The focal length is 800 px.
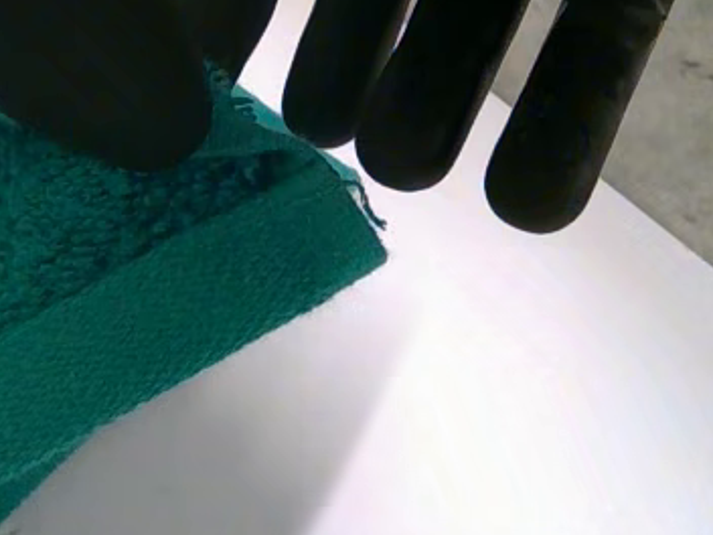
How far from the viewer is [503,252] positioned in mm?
427

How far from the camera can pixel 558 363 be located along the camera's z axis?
368mm

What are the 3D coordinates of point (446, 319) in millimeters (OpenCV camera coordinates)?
(37, 21, 343)

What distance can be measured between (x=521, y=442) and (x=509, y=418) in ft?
0.03

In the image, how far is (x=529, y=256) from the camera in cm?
44.3

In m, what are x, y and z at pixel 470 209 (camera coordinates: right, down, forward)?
(0.062, -0.032, 0.445)

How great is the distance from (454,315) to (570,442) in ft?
0.22

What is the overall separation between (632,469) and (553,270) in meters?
0.14

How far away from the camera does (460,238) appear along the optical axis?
0.41 m

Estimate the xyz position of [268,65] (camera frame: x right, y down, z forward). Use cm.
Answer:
(-4.9, -11.2, 43.4)

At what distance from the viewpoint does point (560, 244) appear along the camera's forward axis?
48.5 cm

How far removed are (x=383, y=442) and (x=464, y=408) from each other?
50 mm

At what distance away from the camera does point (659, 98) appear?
619 mm

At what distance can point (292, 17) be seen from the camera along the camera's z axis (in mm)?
511

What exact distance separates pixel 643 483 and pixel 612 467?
16mm

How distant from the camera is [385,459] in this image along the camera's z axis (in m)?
0.26

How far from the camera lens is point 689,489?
14.04 inches

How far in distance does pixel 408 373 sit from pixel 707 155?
1.408ft

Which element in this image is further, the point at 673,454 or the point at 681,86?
the point at 681,86
